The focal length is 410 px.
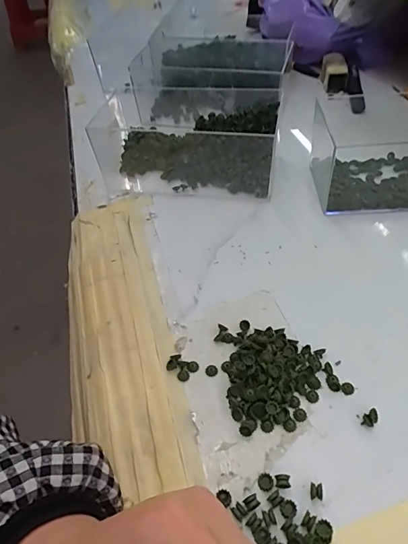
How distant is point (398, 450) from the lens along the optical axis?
0.241m

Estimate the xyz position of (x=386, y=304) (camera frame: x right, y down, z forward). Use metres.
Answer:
(0.139, 0.025, 0.310)

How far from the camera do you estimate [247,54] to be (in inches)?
19.69

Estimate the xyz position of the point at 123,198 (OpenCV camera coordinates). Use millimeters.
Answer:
(-82, -75, 419)

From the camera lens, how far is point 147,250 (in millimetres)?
366

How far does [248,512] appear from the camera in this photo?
22.1cm

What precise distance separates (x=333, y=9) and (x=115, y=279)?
46.4 cm

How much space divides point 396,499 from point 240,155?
0.314 metres

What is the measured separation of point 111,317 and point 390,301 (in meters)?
0.213

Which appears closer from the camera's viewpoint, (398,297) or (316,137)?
(398,297)

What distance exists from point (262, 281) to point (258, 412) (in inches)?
4.30

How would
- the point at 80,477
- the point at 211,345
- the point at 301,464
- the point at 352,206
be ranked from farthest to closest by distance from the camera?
the point at 352,206
the point at 211,345
the point at 301,464
the point at 80,477

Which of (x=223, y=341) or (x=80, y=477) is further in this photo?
(x=223, y=341)

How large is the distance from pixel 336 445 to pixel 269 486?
4.8 centimetres

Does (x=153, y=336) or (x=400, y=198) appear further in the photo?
(x=400, y=198)

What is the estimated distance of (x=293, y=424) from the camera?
0.832 ft

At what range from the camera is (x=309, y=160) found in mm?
426

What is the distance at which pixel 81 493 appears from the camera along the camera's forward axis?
202 mm

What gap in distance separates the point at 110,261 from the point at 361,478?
243mm

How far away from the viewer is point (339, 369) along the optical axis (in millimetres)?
276

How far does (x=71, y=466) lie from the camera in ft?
0.658

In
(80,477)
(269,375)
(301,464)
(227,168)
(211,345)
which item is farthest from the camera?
(227,168)

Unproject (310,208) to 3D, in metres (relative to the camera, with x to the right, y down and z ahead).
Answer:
(0.100, -0.060, 0.384)
